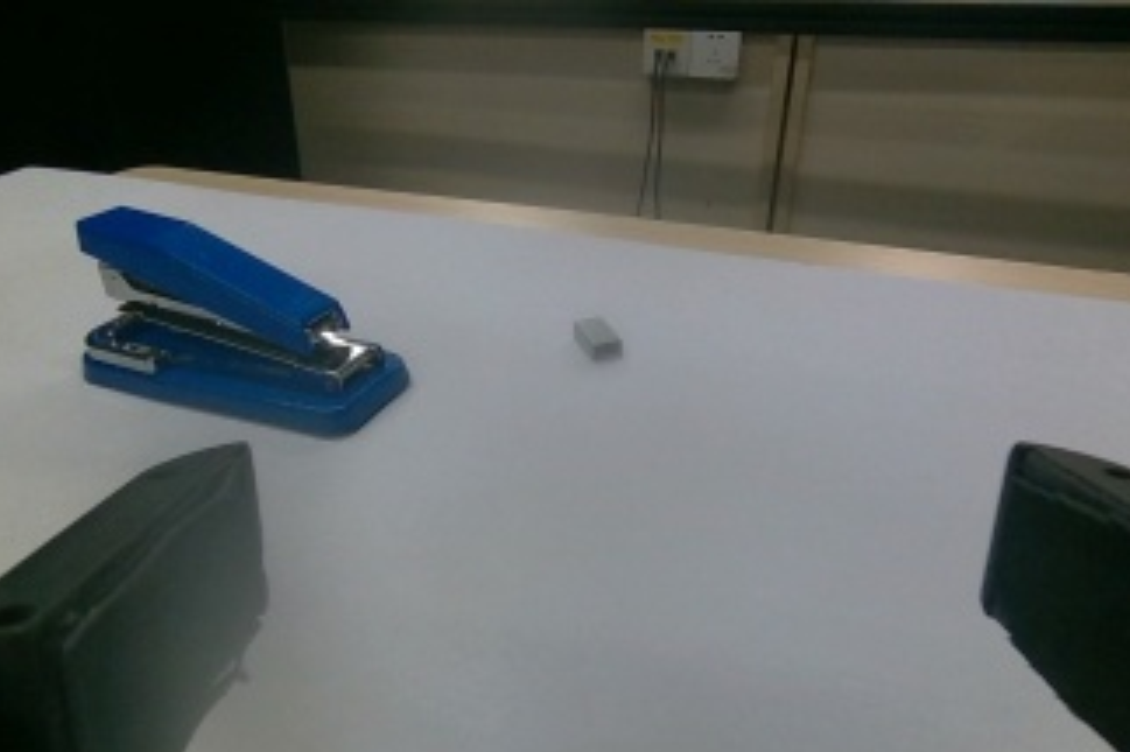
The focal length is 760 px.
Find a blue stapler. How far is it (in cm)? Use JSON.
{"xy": [225, 341], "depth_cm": 28.6}
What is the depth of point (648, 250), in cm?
41.4
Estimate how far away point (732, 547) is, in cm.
21.8
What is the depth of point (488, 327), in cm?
34.1
